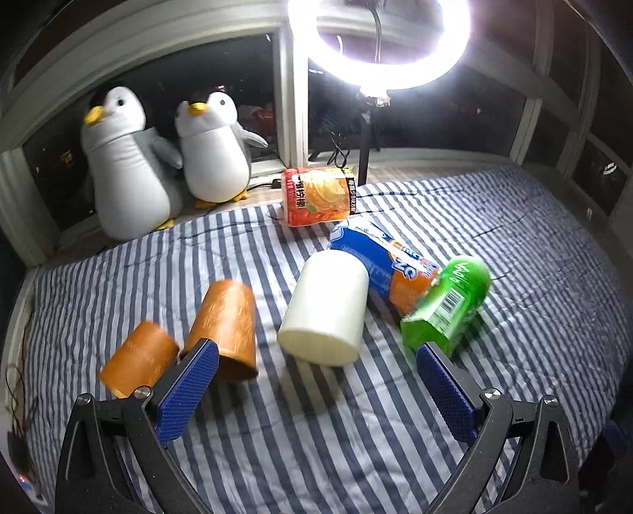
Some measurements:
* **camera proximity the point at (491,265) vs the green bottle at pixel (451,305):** green bottle at pixel (451,305)
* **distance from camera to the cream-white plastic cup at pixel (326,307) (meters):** 0.194
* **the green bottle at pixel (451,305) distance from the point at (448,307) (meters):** 0.005
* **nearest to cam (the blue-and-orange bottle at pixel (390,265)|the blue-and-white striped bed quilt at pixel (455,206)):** blue-and-orange bottle
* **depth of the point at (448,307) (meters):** 0.206
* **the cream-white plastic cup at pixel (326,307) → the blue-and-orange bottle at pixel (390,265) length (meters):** 0.088
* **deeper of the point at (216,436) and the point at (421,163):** point at (421,163)
